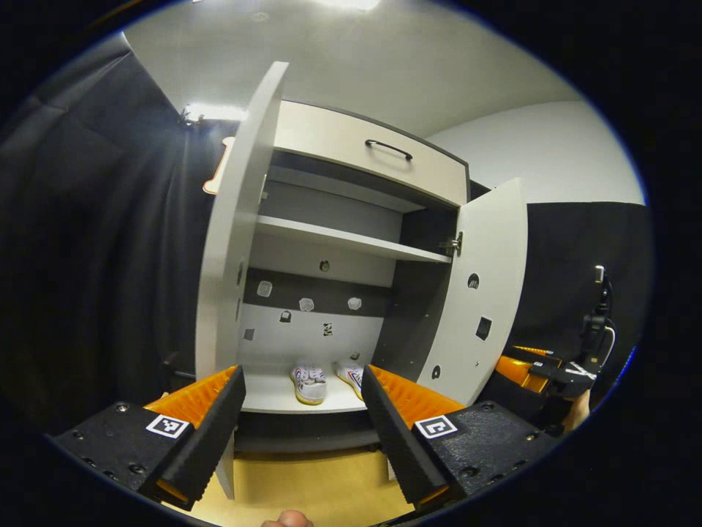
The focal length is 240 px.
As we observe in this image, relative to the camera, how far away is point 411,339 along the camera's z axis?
614mm

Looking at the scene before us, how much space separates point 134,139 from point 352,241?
0.73 meters

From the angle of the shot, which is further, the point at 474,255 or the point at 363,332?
the point at 363,332

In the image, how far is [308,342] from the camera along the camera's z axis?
68.6 centimetres

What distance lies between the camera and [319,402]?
45.1 cm

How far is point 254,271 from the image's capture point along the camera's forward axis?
0.61 meters

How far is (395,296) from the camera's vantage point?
0.74 metres

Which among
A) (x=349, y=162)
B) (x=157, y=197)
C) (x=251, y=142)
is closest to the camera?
(x=251, y=142)

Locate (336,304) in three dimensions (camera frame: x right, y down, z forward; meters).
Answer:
(-0.043, 0.143, 0.704)

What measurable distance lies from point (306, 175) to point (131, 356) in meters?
0.86

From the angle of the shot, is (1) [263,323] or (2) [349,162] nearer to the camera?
(2) [349,162]

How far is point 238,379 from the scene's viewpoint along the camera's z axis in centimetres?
11.9

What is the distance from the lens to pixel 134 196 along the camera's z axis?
1.529 feet

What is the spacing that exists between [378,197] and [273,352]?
61.3 cm

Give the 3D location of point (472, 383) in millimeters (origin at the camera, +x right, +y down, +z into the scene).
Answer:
(257, 262, 366)

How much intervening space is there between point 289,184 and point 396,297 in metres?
0.51

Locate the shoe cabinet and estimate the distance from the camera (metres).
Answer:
(341, 293), 0.706 metres

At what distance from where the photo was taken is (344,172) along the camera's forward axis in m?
0.45
